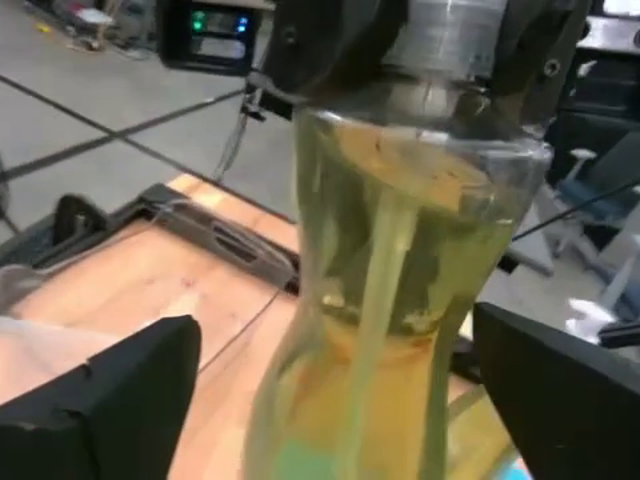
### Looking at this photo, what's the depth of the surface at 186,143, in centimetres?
Maybe 288.6 centimetres.

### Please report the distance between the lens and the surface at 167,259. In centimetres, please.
The depth is 56.6 centimetres.

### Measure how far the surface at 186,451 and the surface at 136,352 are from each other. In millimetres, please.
Approximately 349 millimetres.

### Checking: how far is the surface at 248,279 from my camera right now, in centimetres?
Maybe 60.0 centimetres.

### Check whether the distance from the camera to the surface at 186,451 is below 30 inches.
Yep

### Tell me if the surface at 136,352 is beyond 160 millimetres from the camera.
Nope

